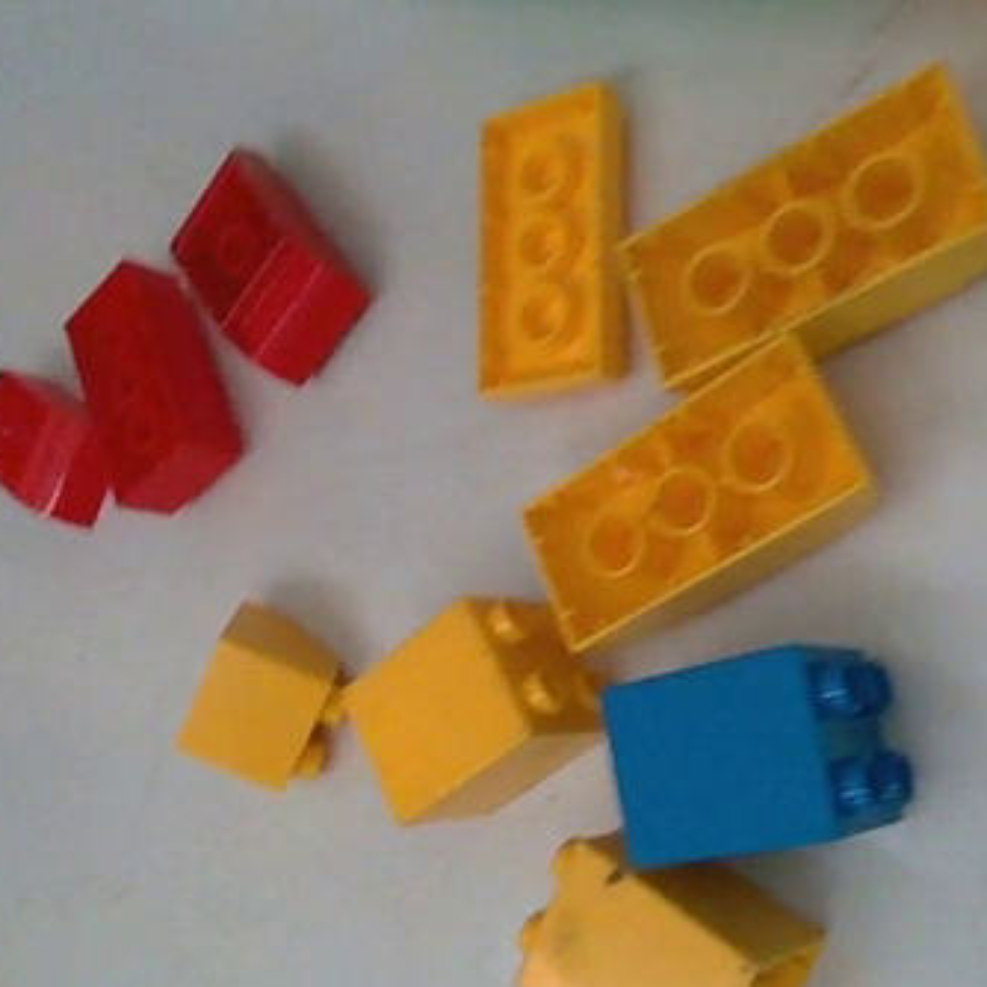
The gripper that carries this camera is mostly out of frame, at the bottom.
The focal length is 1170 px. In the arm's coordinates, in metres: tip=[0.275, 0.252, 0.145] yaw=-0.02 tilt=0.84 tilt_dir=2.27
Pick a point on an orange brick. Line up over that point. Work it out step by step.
Orange brick: at (672, 976)
Going straight down, the gripper lands at: (937, 844)
Gap right in the picture ≈ -0.036 m
Gap up in the picture ≈ -0.022 m
Picture right, in the arm's axes = (cos(yaw), sin(yaw)) = (cos(-0.02), sin(-0.02)) = (1.000, -0.020)
Picture up, in the arm's axes = (-sin(yaw), cos(yaw)) = (0.020, 1.000)
Move = gap right × picture right + gap up × picture up = -0.036 × (1.000, -0.020) + (-0.022) × (0.020, 1.000) = (-0.036, -0.021) m
Target = tip + move = (0.275, 0.252) + (-0.036, -0.021) = (0.239, 0.231) m
Length of the move = √((-0.036)² + (-0.021)²) = 0.042 m
Lined up before the move (within 0.02 m)? 0.042 ≥ 0.02, so no
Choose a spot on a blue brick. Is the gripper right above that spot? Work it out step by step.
Blue brick: at (749, 755)
Going straight down, the gripper lands at: (937, 844)
Gap right in the picture ≈ -0.021 m
Gap up in the picture ≈ 0.016 m
Picture right, in the arm's axes = (cos(yaw), sin(yaw)) = (cos(-0.02), sin(-0.02)) = (1.000, -0.020)
Picture up, in the arm's axes = (-sin(yaw), cos(yaw)) = (0.020, 1.000)
Move = gap right × picture right + gap up × picture up = -0.021 × (1.000, -0.020) + 0.016 × (0.020, 1.000) = (-0.021, 0.016) m
Target = tip + move = (0.275, 0.252) + (-0.021, 0.016) = (0.254, 0.268) m
Length of the move = √((-0.021)² + 0.016²) = 0.026 m
Lined up (within 0.02 m)? 0.026 ≥ 0.02, so no
